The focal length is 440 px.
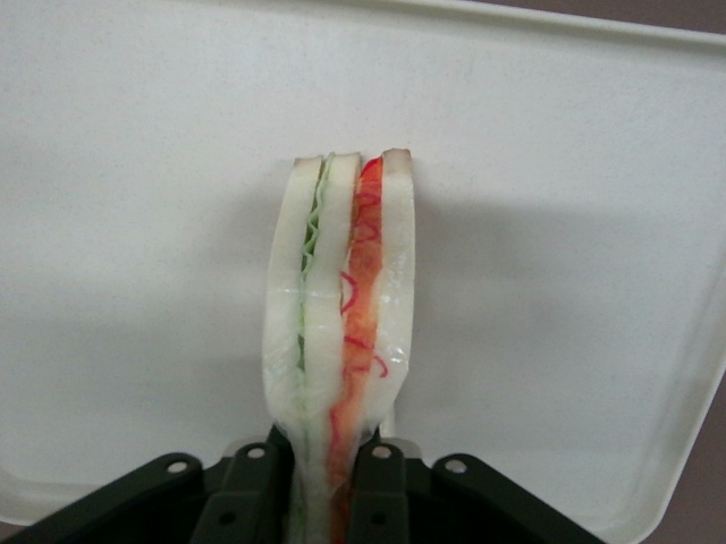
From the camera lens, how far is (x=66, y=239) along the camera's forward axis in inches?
7.66

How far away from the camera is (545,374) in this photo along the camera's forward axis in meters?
0.222

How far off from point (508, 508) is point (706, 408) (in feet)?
0.661

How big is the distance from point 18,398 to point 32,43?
6.51 inches

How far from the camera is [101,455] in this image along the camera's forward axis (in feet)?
0.762

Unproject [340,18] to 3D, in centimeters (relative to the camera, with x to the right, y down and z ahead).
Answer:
(-1.0, -10.0, 16.9)

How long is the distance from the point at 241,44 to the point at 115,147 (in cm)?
6.8

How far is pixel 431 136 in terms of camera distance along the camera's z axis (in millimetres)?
184

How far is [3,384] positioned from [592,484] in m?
0.315

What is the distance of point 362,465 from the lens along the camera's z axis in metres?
0.112

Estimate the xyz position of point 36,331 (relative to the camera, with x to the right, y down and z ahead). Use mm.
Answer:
(-157, 26, 208)

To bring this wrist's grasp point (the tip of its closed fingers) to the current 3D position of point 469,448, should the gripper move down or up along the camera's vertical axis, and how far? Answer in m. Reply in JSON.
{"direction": "down", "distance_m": 0.040}

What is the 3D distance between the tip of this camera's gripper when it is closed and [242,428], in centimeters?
8.9

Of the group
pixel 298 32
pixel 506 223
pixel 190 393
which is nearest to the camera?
pixel 298 32

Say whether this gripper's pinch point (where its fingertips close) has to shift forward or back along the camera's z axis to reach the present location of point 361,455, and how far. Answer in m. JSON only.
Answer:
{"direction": "back", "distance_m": 0.046}

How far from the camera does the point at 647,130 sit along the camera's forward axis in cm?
18.5

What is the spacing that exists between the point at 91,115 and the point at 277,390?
5.58 inches

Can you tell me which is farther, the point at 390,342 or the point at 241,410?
the point at 241,410

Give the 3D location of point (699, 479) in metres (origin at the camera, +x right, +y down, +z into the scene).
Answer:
(0.189, 0.115, 0.249)

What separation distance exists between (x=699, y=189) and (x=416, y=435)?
0.580 ft

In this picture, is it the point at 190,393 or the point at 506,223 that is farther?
the point at 190,393

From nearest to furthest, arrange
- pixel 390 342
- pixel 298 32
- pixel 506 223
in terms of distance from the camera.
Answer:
pixel 390 342
pixel 298 32
pixel 506 223

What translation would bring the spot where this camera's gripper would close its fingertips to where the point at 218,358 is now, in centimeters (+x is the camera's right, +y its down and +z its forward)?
(-6.0, -1.3, 5.2)

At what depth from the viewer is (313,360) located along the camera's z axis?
0.123 metres

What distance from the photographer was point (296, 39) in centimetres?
17.1

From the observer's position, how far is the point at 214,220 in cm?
19.4

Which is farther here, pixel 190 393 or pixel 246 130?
pixel 190 393
